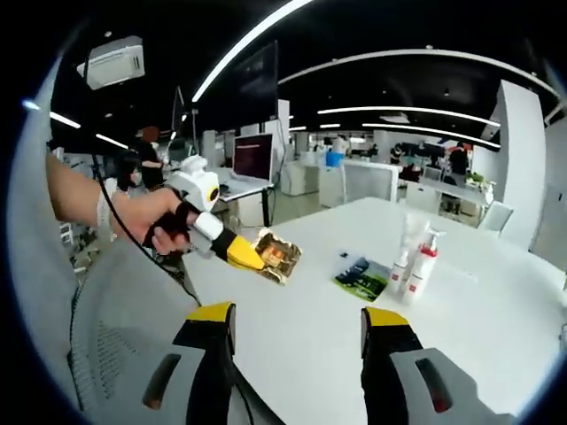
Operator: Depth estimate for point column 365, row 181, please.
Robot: roughly 4.1 ft
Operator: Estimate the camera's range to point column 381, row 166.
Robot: roughly 3.7 ft
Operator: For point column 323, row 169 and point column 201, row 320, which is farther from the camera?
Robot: point column 323, row 169
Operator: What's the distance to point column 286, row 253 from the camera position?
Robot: roughly 0.8 ft
